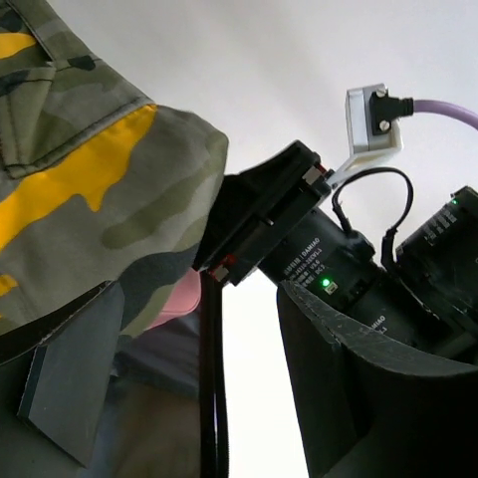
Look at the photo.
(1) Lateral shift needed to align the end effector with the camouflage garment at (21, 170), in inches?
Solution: Left 3.7 inches.
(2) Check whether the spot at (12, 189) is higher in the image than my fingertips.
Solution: Yes.
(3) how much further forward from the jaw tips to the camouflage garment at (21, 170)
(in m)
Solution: Roughly 0.074 meters.
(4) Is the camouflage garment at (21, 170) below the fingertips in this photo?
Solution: No.
